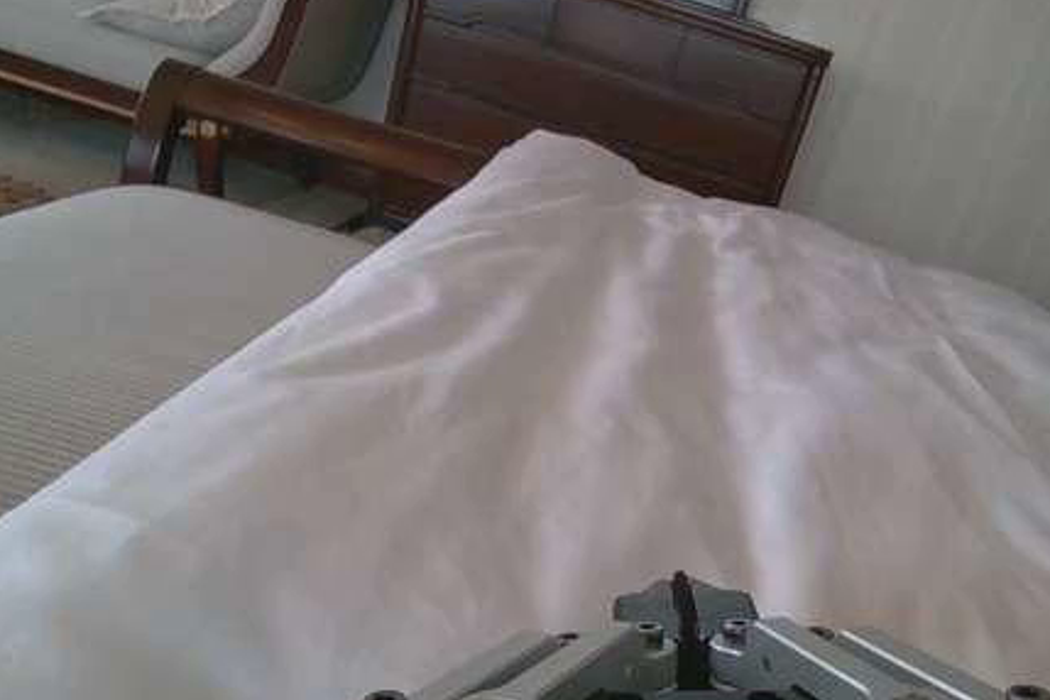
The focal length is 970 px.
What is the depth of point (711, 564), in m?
0.39
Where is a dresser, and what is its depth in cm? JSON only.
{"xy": [525, 42], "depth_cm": 263.8}
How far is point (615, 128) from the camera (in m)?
2.70
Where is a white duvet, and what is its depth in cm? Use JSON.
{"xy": [605, 380], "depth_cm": 54.4}
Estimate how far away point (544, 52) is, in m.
2.64
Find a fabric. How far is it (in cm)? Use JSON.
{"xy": [8, 343], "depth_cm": 76.1}
